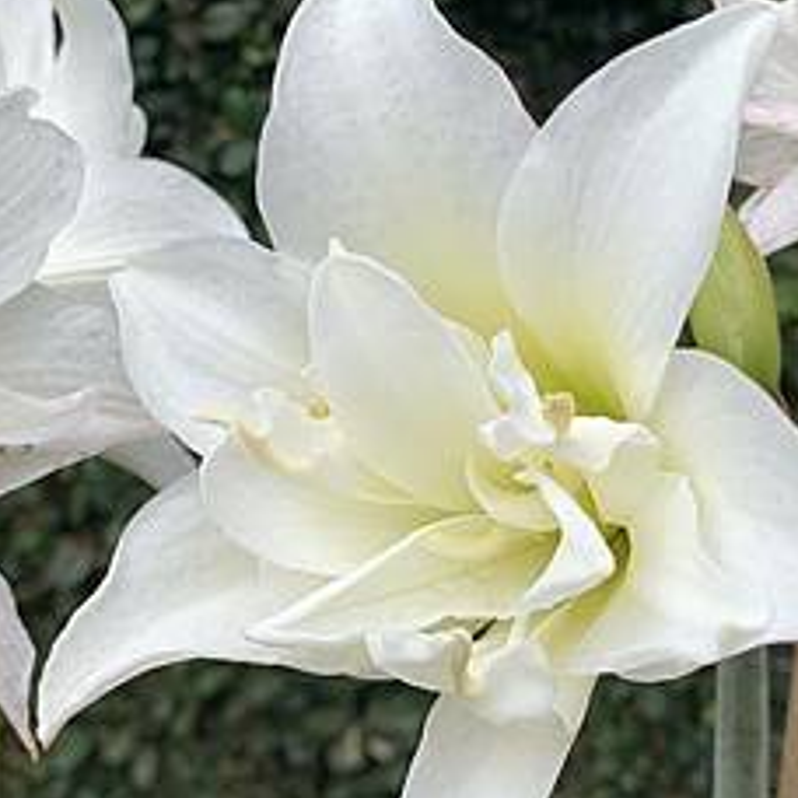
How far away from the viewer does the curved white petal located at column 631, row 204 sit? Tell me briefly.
Roughly 19.5 in from the viewpoint.
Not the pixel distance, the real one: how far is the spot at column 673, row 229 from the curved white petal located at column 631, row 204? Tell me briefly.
Close to 0.4 in.
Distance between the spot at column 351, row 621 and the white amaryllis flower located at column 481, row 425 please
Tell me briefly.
It's about 1.6 in.
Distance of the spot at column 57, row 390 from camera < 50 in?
yes
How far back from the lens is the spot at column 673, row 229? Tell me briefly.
Maybe 19.3 in.
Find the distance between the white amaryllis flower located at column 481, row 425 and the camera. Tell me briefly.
I'd estimate 20.1 in.
